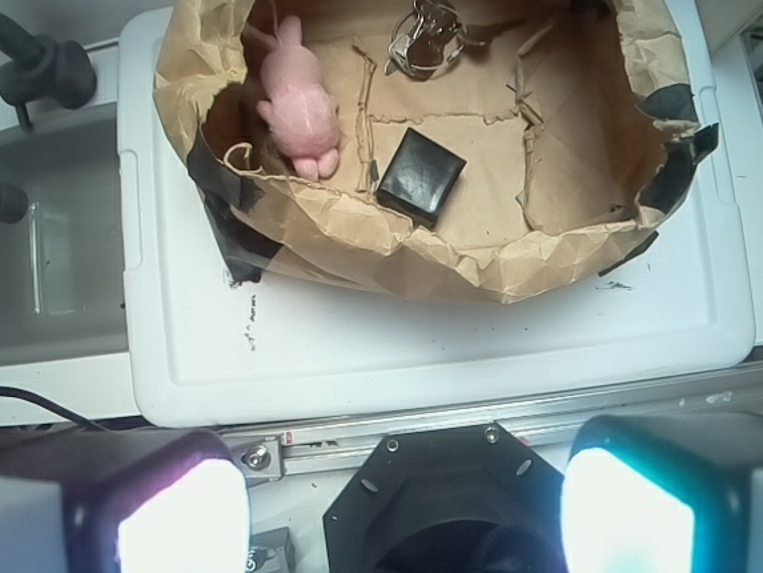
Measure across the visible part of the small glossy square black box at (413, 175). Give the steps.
Real size ≈ 4.1 cm
Opposite edges: (390, 163), (449, 194)
Size in the image = √((449 − 390)² + (194 − 163)²) = 67 px
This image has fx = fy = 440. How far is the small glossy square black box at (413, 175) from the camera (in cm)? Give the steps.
Depth = focal length × real size / size in the image = 440 × 4.1 / 67 = 26.9 cm
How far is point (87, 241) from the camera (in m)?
0.31
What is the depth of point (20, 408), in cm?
30.0
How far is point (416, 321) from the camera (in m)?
0.29
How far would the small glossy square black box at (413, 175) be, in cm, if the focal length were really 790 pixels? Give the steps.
Depth = focal length × real size / size in the image = 790 × 4.1 / 67 = 48.3 cm
